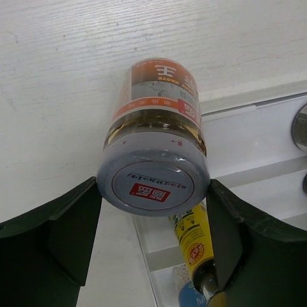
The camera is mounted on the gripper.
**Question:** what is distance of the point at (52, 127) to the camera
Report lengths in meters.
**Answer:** 0.260 m

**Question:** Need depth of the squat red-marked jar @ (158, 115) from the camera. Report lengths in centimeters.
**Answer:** 13.2 cm

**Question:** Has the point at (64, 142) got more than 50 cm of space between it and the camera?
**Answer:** No

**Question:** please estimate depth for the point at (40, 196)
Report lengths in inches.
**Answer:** 11.1 in

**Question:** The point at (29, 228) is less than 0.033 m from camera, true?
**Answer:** No

